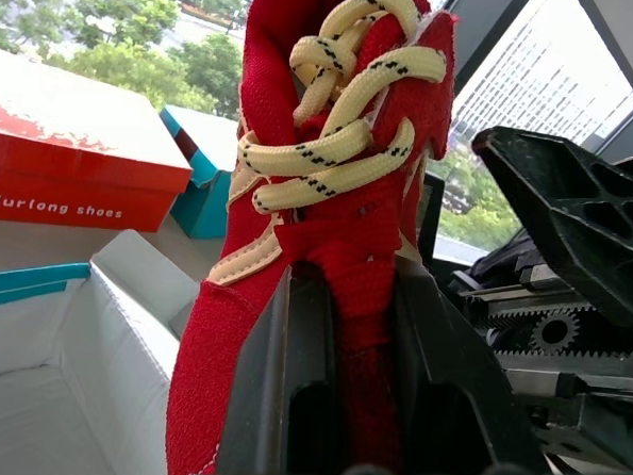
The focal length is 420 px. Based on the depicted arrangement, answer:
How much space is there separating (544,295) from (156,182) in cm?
39.2

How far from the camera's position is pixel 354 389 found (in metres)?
0.070

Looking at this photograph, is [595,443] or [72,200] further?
[72,200]

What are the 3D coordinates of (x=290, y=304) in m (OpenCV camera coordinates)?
(-0.004, 0.011, 0.068)

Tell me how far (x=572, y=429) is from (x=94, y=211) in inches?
17.17

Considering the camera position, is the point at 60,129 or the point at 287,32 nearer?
the point at 287,32

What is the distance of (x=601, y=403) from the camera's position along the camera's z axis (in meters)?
0.093

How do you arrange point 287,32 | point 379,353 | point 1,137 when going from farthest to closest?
1. point 1,137
2. point 287,32
3. point 379,353

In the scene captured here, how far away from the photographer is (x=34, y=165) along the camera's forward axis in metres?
0.356

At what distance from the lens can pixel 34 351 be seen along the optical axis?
283 mm

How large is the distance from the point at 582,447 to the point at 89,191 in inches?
16.63

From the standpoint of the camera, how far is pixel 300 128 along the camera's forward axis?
9.3 centimetres

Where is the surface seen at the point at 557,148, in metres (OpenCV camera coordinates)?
(0.053, -0.020, 0.092)

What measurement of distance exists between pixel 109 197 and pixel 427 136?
400 millimetres

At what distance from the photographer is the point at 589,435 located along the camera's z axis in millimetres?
92

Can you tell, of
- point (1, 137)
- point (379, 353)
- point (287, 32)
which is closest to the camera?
point (379, 353)

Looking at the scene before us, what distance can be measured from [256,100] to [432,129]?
4.0cm

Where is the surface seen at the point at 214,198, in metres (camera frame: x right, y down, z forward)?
(-0.119, -0.045, 0.492)

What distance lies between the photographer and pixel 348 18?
8.8cm

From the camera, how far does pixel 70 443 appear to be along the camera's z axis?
260 mm

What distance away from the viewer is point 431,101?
8.5 cm

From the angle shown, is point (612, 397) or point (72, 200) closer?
point (612, 397)
